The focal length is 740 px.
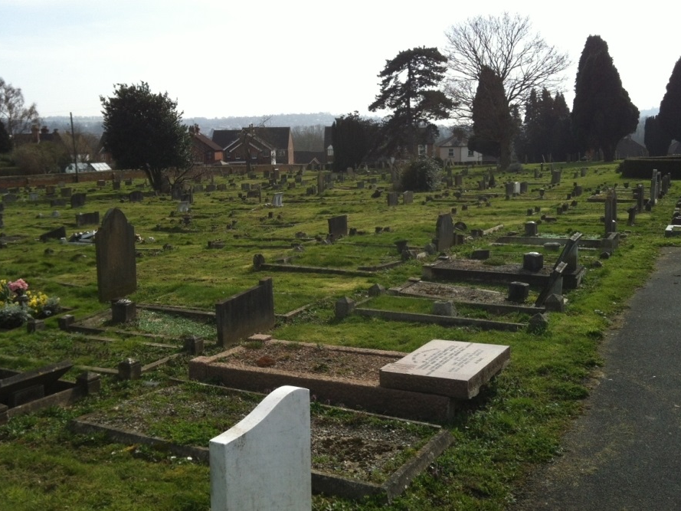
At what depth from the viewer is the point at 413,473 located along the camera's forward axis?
5.74 m

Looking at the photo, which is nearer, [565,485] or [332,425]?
[565,485]

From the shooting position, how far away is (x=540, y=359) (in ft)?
28.3

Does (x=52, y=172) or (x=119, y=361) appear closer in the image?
(x=119, y=361)

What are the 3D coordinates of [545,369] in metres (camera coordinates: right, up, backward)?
(2.28, -1.27, -8.29)

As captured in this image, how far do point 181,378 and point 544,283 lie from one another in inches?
281

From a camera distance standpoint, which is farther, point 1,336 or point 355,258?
point 355,258

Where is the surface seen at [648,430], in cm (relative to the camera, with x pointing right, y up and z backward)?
(276, -157, -669)

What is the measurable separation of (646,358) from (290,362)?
13.8 ft

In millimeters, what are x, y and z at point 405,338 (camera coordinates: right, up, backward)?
(853, -1084, -9748)

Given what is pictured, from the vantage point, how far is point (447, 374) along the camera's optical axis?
696cm

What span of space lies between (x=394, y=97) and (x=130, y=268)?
52.8 meters

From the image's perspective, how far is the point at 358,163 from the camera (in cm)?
6782

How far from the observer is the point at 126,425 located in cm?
686

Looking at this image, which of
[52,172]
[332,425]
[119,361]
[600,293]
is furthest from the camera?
[52,172]

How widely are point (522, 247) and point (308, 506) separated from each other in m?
13.4

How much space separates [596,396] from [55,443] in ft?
17.2

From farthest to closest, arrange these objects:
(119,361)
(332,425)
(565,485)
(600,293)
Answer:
(600,293), (119,361), (332,425), (565,485)

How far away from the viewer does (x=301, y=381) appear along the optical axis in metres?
7.57

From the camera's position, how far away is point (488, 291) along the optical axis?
12642 millimetres

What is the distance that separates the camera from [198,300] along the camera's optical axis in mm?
12718

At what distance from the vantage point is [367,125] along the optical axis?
223 ft

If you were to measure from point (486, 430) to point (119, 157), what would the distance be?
3912cm
